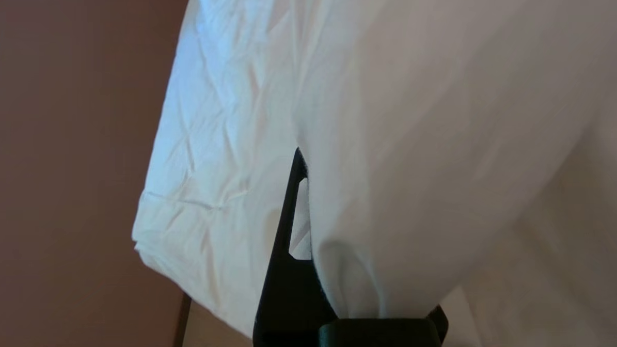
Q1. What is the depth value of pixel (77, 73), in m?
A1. 1.32

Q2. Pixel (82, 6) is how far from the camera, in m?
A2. 1.34

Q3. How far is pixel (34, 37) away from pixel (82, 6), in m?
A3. 0.23

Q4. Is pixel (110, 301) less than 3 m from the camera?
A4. Yes.

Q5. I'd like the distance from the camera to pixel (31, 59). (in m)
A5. 1.22

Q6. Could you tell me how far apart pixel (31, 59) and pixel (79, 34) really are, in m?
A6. 0.20

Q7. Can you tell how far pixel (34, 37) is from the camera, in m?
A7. 1.23

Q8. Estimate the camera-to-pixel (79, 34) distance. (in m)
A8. 1.33

